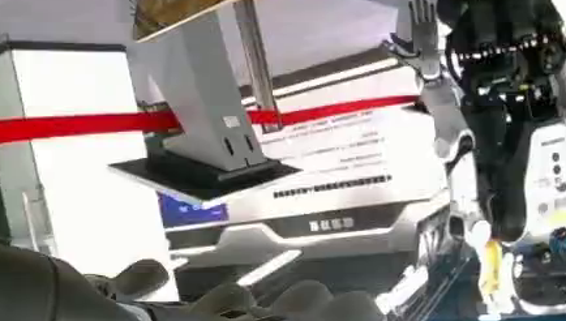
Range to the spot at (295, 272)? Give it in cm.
800
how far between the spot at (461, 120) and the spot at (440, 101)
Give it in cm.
9
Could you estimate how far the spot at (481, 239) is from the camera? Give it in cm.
193
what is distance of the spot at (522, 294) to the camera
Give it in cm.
204
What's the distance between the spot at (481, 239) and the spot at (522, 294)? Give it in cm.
29
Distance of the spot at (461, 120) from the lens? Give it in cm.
190
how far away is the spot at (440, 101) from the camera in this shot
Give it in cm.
193
